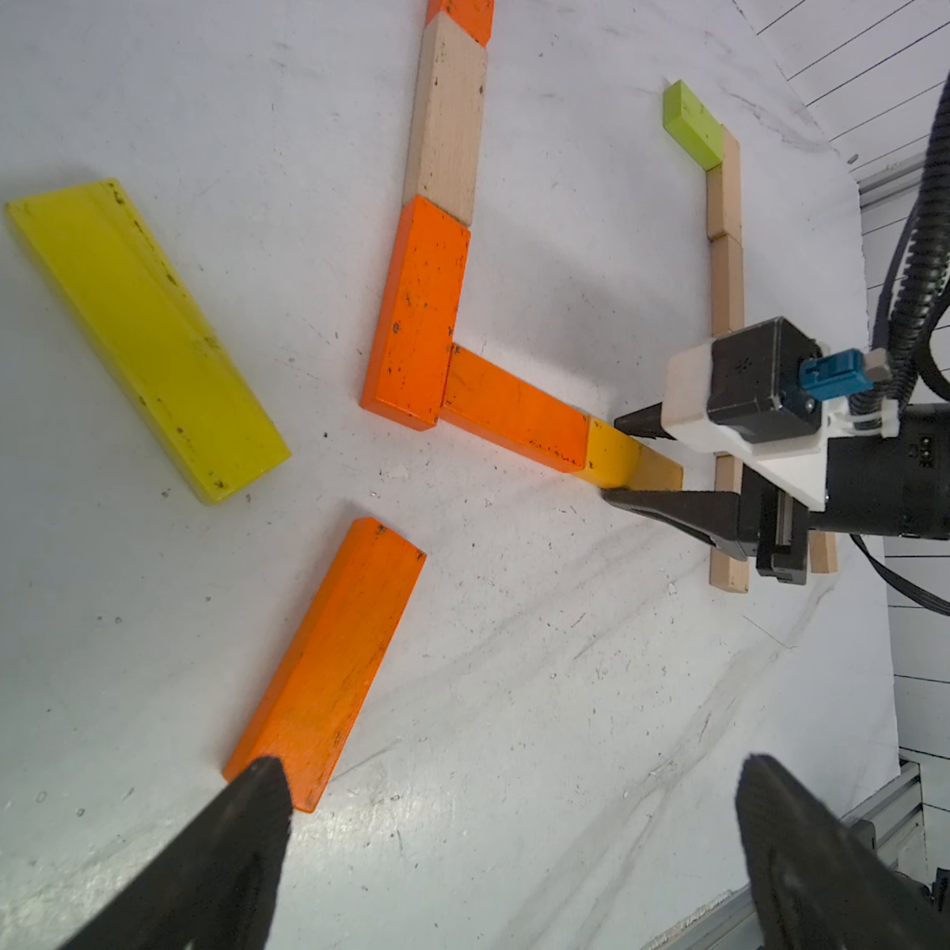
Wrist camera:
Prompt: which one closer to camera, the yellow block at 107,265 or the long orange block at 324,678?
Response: yellow block

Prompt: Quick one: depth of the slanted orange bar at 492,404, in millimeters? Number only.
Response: 240

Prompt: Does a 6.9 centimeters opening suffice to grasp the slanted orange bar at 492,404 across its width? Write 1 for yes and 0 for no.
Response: 1

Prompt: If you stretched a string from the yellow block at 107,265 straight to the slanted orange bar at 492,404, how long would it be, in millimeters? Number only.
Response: 142

